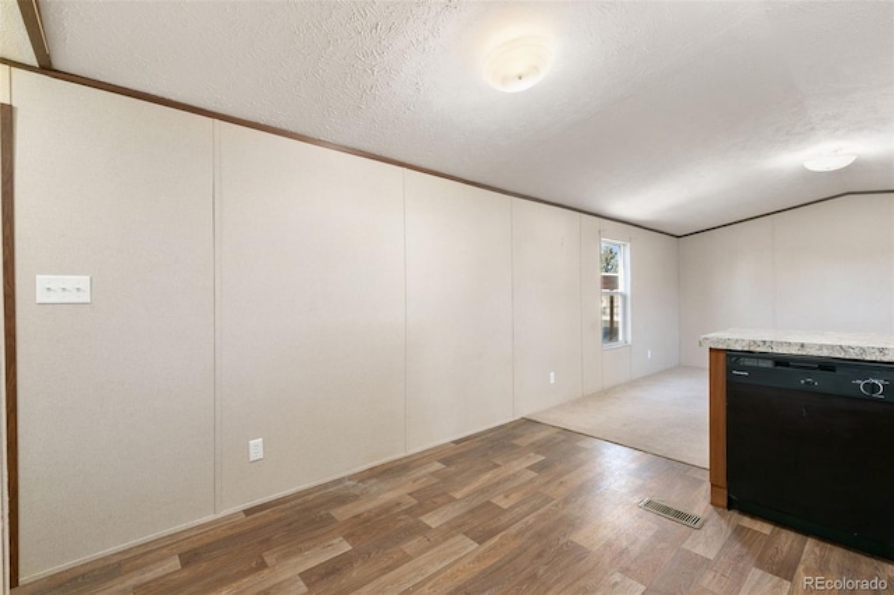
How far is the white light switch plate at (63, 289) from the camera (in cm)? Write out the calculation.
Edge pixels: (35, 290), (91, 290)
Real span: about 26.0 cm
Apparent span = 91 - 35 = 56 px
Focal length: about 380 px
Depth = focal length * real span / apparent span = 380 * 26.0 / 56 = 176.4 cm
